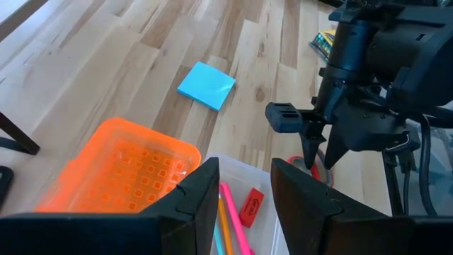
For the fingers to point right at the orange pencil at (225, 226), the wrist-cam view says move down.
With the gripper as reference, the orange pencil at (225, 226) sits to the left.
The TCP, moving up or down in the tool frame to center on the tiny red eraser at (250, 207), needs to go 14.9 centimeters down.
In the wrist camera frame, the gripper points at the pink pen at (224, 187) by going down.
Centering the tool tip on the pink pen at (224, 187) calls for a sideways translation of 1.6 centimeters left.
The side-to-side move that centers the gripper on the tiny red eraser at (250, 207) is 2.0 centimeters right.
Looking through the camera, the orange pencil at (225, 226) is about 29.6 centimeters away.
Measured along the approach axis, the fingertips are short of the tiny red eraser at (250, 207) by 15.8 centimeters.
